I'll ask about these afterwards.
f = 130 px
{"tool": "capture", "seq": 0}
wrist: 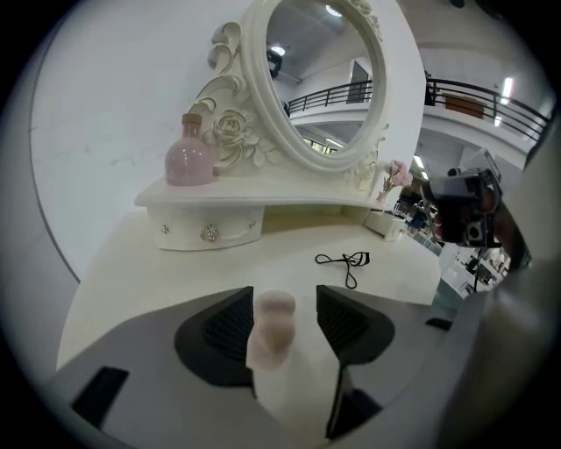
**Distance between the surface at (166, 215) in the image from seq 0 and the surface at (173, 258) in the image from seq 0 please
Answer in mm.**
68 mm

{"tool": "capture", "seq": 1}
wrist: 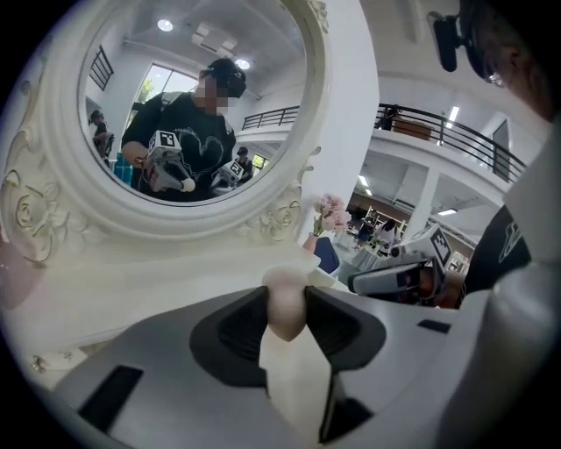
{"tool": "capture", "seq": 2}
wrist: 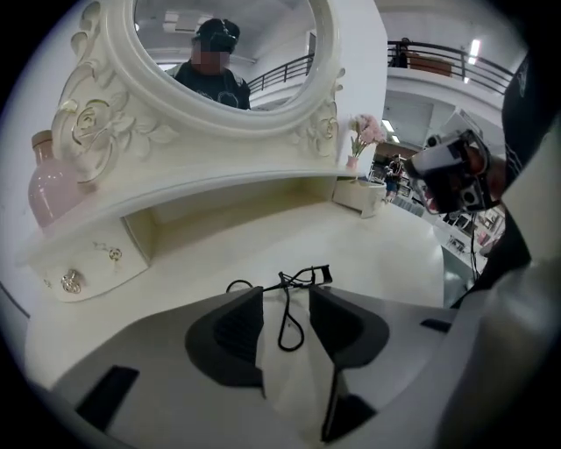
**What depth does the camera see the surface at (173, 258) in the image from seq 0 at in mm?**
163 mm

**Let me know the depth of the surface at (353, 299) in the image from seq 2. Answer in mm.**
62 mm

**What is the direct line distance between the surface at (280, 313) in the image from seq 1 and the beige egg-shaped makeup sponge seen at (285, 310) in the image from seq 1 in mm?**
5 mm

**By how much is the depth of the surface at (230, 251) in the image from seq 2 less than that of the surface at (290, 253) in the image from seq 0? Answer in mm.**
69 mm

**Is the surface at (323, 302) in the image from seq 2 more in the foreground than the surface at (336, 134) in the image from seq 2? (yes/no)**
Yes

